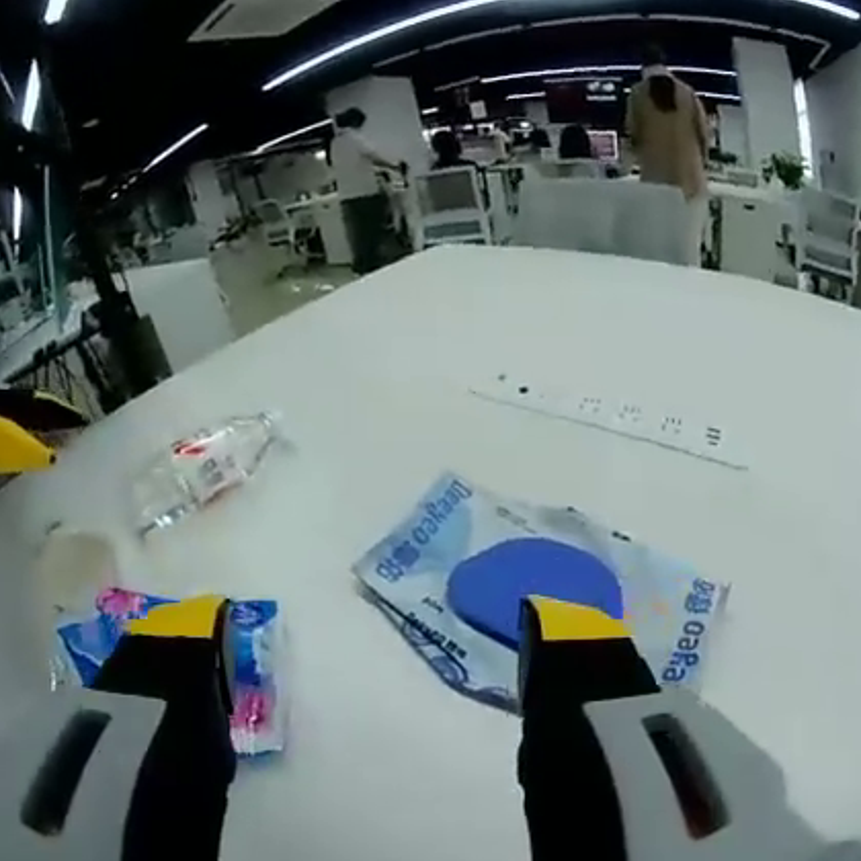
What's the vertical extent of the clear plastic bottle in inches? 2.1 inches.
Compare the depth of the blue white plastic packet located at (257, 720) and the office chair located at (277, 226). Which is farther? The office chair.
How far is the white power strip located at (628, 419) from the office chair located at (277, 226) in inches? 193.1 inches.
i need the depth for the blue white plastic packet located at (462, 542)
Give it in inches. 10.5 inches.
